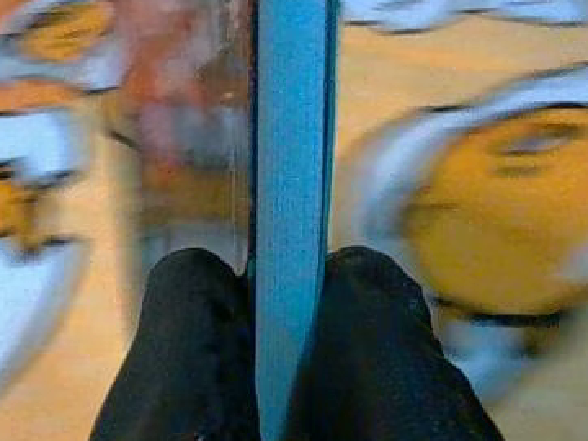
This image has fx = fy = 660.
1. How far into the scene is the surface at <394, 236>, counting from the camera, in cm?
I'd say 31.7 cm.
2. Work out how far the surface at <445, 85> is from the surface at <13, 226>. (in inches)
It's about 10.5 in.
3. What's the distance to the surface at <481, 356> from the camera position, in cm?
About 26.9 cm from the camera.
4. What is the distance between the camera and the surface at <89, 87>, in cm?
About 48.0 cm.
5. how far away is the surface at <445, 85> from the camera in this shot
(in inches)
I'd estimate 16.0 in.
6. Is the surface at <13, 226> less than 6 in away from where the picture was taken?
No
